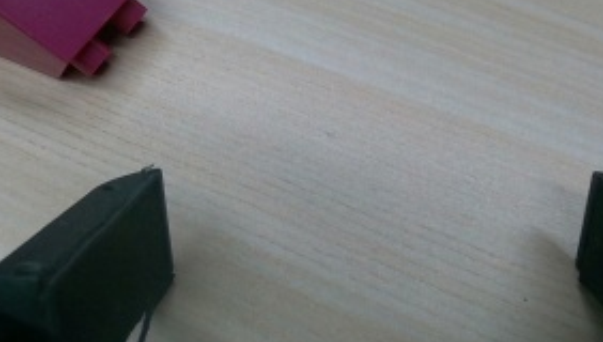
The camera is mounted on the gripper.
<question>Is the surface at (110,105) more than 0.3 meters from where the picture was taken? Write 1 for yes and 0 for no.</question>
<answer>0</answer>
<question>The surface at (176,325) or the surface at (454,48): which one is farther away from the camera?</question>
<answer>The surface at (454,48) is the more distant one.</answer>
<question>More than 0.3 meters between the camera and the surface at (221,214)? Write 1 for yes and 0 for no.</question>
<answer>0</answer>
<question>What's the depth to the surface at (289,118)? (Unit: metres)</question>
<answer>I'd estimate 0.119 meters.</answer>
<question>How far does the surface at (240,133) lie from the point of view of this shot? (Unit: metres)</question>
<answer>Close to 0.118 meters.</answer>
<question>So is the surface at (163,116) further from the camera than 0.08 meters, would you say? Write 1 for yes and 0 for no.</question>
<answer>1</answer>
